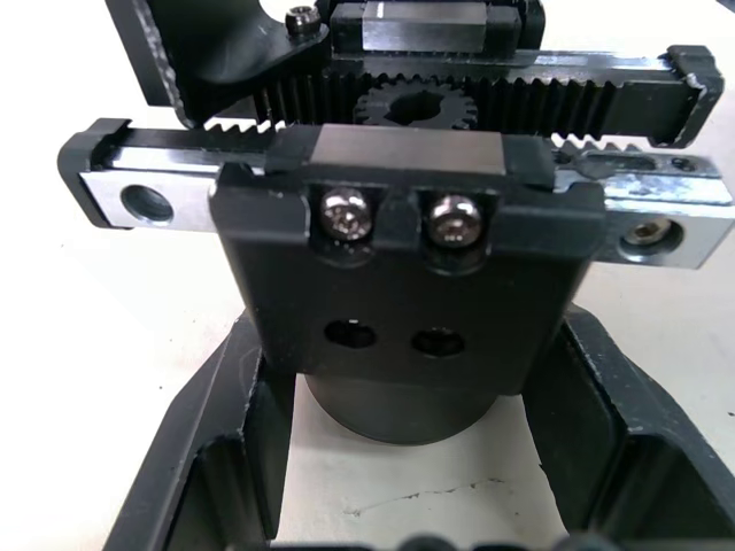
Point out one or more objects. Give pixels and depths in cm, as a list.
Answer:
- toothed racks [493,105]: 6.8 cm

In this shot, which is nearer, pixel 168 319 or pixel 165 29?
pixel 165 29

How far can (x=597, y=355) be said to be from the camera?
0.065 m

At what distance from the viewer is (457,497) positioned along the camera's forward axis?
0.084 meters

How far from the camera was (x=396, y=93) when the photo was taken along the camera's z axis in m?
0.063

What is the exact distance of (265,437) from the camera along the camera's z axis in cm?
6.6

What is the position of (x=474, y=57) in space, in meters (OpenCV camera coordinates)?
(0.016, -0.033, 0.068)

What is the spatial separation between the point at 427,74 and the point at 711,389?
0.085 metres

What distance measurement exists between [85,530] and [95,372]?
0.107ft

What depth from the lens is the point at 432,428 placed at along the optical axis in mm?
84

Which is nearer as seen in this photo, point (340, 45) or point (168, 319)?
point (340, 45)

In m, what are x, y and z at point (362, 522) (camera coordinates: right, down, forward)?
(-0.001, 0.044, 0.081)

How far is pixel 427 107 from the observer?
6.6cm

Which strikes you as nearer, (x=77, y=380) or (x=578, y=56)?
(x=578, y=56)

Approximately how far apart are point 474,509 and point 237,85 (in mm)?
80

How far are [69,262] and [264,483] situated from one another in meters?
0.092

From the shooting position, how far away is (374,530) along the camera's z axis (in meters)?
0.080

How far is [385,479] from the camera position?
85 millimetres
